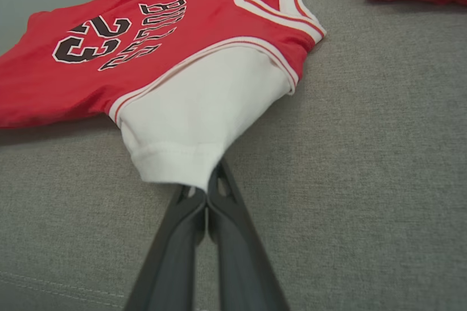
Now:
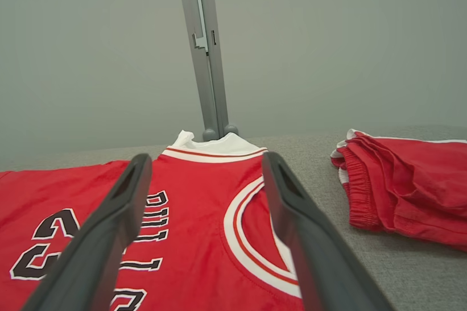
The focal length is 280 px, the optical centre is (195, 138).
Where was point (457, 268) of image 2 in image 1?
out of view
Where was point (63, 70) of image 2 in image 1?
out of view
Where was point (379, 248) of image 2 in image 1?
[390, 12]
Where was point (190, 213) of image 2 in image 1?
[206, 9]
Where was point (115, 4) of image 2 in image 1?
out of view
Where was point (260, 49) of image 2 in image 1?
out of view
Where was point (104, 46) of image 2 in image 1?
out of view
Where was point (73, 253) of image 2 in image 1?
on the gripper
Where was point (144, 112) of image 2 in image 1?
out of view
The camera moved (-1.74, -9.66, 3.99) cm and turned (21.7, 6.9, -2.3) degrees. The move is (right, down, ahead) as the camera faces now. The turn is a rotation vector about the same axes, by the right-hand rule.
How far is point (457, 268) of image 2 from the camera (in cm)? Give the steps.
In image 1: out of view, so can't triangulate
Depth ~ 20.4 cm
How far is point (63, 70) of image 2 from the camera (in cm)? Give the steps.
In image 1: out of view, so can't triangulate
Depth ~ 75.3 cm
